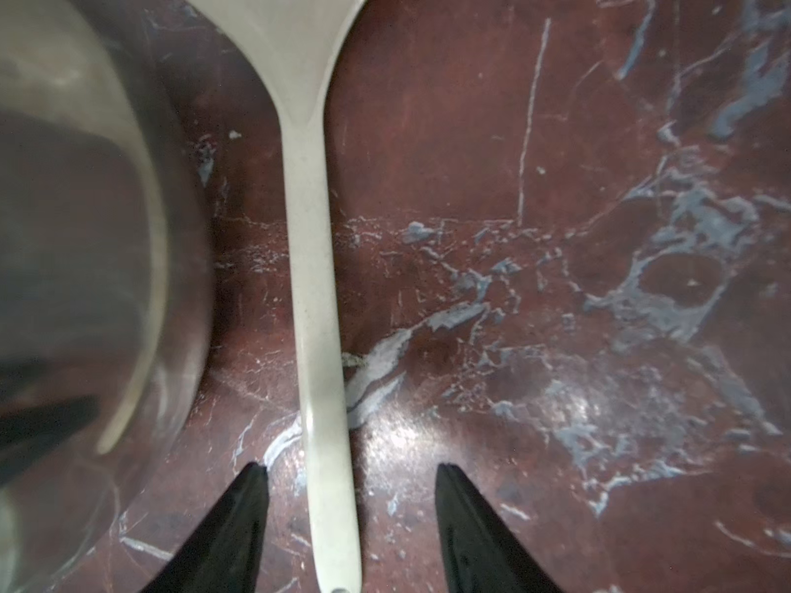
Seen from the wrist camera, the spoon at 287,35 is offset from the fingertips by 2.3 centimetres to the left.
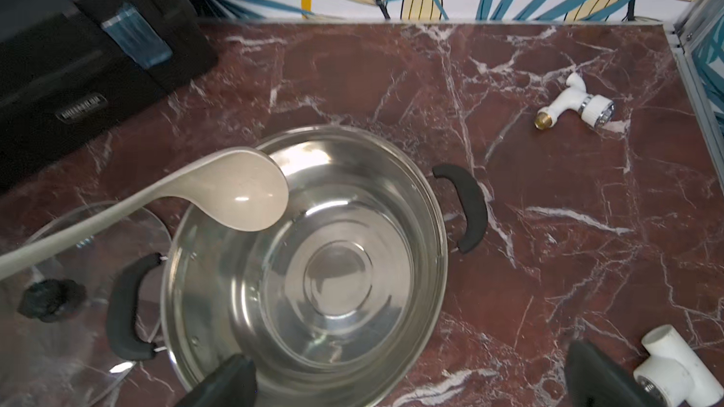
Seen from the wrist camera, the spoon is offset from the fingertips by 15.2 centimetres to the left.
